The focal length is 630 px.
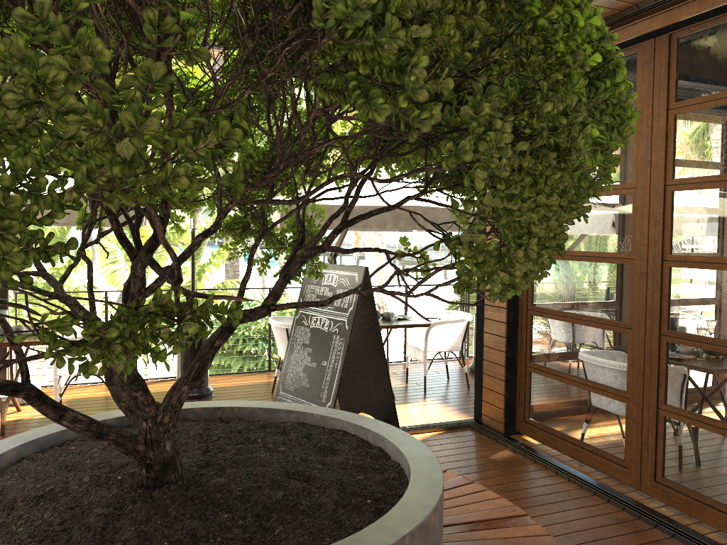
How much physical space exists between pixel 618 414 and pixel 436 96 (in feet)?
9.23

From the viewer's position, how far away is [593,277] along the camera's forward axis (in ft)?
14.3

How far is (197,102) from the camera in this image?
9.78 feet

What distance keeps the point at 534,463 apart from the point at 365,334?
1525 mm

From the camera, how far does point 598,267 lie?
4.31 meters

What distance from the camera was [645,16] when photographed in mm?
3734

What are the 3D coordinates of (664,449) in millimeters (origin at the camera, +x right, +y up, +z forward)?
(1817, -1140, 3795)

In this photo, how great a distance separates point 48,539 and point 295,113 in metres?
1.27

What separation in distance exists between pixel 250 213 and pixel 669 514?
2.98m

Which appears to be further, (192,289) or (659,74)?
(192,289)

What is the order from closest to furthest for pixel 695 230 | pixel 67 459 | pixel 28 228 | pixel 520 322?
pixel 67 459 < pixel 695 230 < pixel 520 322 < pixel 28 228

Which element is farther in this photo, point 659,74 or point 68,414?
point 659,74

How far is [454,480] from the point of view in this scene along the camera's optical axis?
9.21 ft

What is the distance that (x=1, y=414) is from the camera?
502cm

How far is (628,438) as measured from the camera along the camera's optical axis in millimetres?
4044

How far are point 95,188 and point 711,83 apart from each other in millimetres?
3632

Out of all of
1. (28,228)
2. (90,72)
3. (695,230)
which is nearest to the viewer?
(90,72)

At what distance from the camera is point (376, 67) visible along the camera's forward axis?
86 centimetres

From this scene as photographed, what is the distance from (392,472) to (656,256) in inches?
97.2

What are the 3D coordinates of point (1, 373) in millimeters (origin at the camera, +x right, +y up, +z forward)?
(-3422, -1069, 5943)

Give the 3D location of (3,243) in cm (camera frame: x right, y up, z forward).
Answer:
(-46, 2, 80)

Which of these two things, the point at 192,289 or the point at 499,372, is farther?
the point at 192,289

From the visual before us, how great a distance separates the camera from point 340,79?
92 centimetres
